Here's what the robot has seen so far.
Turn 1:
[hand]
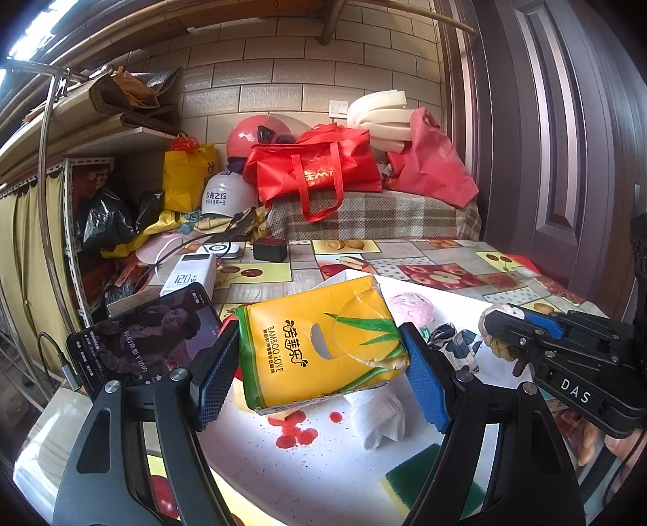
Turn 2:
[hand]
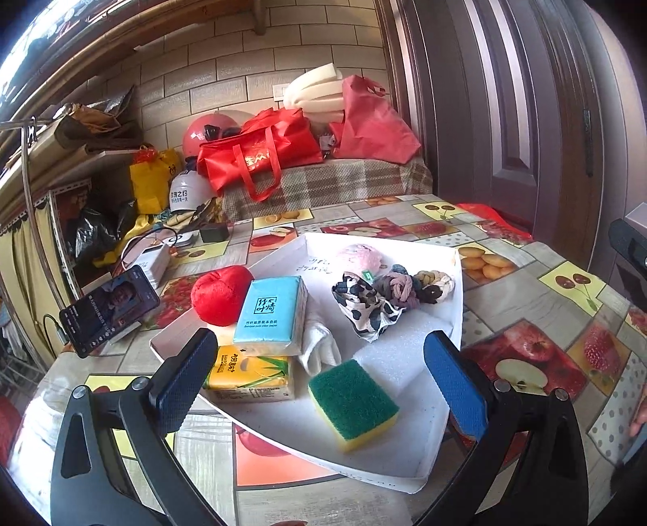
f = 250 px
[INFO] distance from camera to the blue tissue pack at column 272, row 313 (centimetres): 19.4
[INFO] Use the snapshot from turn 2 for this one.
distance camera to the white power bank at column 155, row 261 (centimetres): 40.8
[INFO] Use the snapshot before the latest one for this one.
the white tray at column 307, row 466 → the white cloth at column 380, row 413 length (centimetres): 6.4
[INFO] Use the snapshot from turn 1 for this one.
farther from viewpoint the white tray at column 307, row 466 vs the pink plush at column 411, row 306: pink plush
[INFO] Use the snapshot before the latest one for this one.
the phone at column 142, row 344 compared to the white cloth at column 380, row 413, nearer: white cloth
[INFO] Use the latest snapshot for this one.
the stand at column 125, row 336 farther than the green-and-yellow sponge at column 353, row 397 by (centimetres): 11.0
